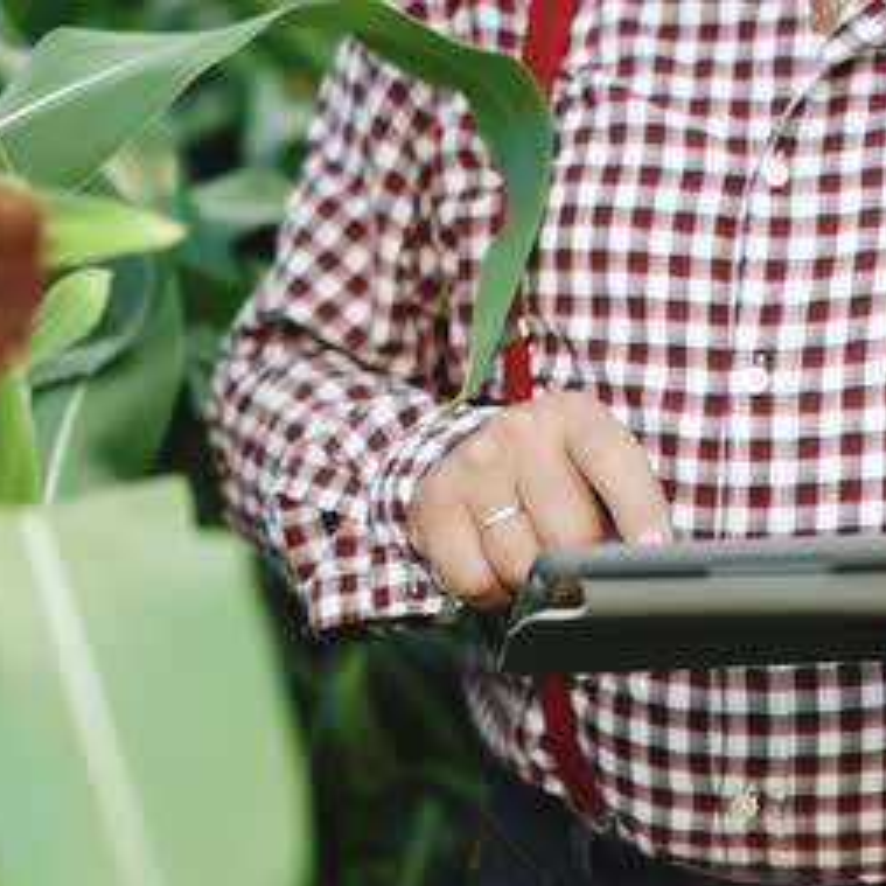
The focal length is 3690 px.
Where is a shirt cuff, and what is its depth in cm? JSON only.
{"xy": [379, 541], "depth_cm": 148.6}
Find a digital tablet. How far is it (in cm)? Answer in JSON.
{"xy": [828, 597], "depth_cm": 120.7}
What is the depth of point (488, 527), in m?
1.371
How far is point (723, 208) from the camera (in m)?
1.460
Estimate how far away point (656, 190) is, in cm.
146.2
